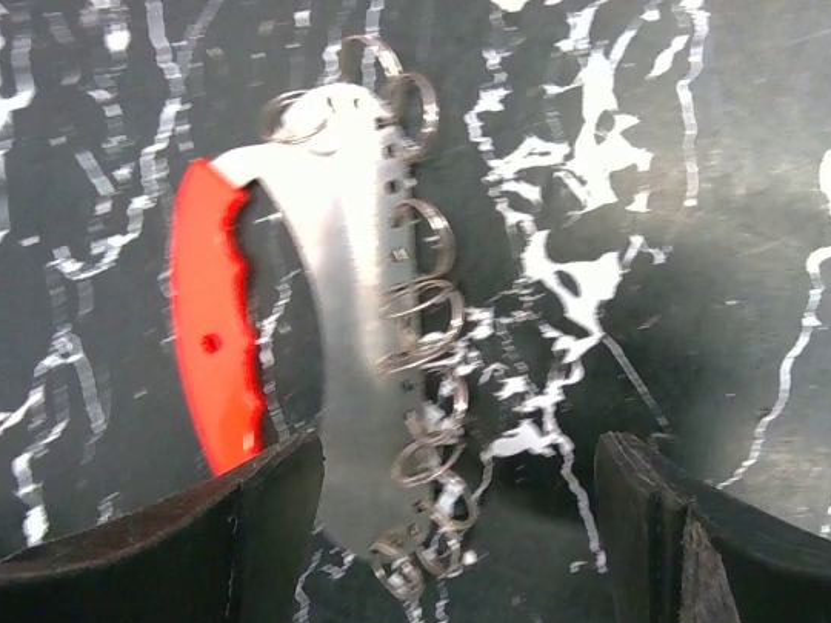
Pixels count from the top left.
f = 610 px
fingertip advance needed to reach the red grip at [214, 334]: 5.9 centimeters
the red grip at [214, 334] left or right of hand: left
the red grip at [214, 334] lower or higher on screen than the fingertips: higher
